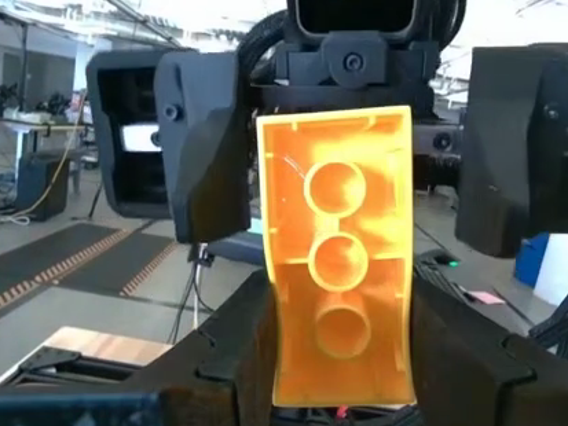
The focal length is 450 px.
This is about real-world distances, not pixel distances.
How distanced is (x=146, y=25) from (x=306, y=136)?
5.80 meters

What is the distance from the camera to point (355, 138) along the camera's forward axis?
0.09 meters

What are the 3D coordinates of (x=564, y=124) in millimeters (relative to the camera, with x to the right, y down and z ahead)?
(83, -26, 127)

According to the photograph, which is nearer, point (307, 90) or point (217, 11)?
point (307, 90)

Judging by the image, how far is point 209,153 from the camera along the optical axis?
0.372ft

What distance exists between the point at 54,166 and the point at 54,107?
3.814 ft

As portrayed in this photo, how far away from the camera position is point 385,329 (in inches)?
3.81

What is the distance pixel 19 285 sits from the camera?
280.2 centimetres

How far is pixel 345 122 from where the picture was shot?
0.298 ft

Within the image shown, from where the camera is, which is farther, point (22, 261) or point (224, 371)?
point (22, 261)

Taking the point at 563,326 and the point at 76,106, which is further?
the point at 76,106

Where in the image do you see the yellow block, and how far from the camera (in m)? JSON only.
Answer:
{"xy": [337, 259], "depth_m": 0.095}

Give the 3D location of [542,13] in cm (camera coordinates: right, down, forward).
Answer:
(247.8, -191.7, 415.1)

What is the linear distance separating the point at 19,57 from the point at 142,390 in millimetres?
5883

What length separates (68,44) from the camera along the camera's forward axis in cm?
531.3

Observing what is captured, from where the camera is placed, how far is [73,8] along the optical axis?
522.8cm

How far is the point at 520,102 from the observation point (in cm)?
12.1

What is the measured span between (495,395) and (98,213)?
4.92 metres
